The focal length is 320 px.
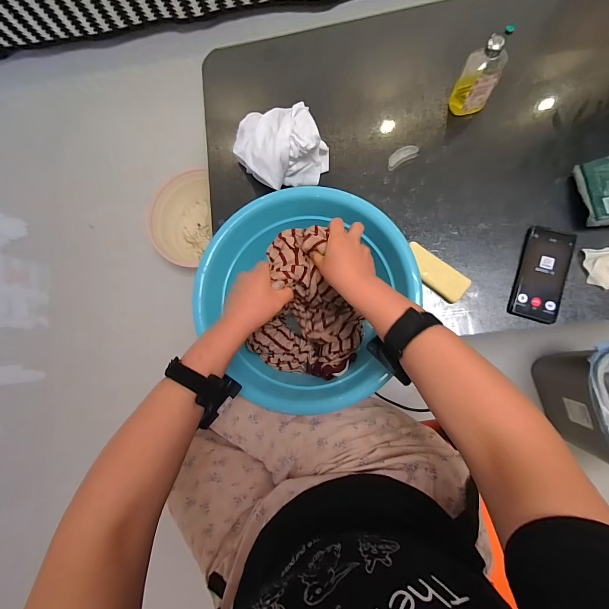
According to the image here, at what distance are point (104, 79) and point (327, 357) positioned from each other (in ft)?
5.206

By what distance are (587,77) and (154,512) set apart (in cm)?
100.5

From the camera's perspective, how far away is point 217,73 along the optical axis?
2.330ft

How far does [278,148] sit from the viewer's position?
1.846 ft

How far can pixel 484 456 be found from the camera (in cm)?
27.3

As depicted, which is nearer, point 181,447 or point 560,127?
point 181,447

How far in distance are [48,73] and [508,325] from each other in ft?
6.388

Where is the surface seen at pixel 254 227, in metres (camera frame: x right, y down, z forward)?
(-0.084, -0.130, 0.545)

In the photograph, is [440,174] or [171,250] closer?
[440,174]

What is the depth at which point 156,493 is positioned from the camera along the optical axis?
0.996ft

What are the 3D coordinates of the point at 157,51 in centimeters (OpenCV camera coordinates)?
(-60.2, -103.9, 131.7)

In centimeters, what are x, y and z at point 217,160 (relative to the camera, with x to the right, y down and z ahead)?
(-18.6, -30.6, 68.5)

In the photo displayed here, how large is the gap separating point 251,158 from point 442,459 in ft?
1.895

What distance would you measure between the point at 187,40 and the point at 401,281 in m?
1.449

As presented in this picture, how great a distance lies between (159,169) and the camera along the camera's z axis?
1.671 m

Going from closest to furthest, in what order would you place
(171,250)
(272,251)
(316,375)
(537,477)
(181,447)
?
(537,477) < (181,447) < (272,251) < (316,375) < (171,250)

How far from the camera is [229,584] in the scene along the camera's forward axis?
0.436m

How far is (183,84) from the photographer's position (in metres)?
1.454

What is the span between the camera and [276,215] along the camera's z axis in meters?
0.543

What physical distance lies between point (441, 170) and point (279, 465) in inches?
23.84

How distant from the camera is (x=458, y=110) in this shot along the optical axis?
24.29 inches

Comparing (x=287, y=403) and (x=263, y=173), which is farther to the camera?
(x=263, y=173)

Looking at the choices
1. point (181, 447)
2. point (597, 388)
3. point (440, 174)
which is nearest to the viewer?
point (181, 447)
